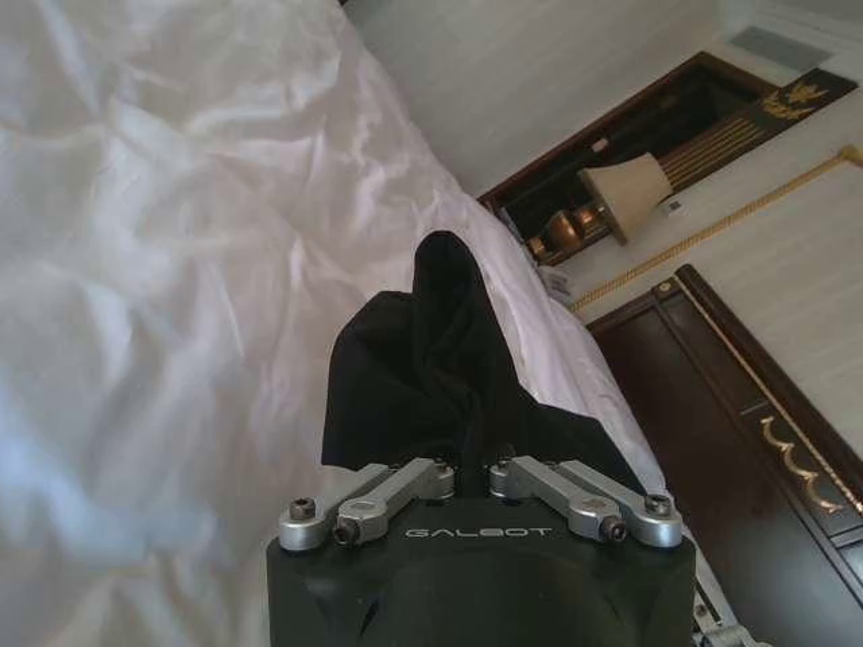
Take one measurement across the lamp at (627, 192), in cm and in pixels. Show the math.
Actual size ≈ 32.9 cm
Edges: (598, 209), (663, 173)
Apparent size = √((663 - 598)² + (209 - 173)²) = 74 px
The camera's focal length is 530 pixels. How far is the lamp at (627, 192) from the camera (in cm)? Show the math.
Depth = focal length · actual size / apparent size = 530 · 32.9 / 74 = 235.6 cm
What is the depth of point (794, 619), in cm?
145.0
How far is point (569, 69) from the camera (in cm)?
338.7
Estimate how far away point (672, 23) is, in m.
3.272
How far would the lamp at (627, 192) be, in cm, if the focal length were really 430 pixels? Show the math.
Depth = focal length · actual size / apparent size = 430 · 32.9 / 74 = 191.2 cm
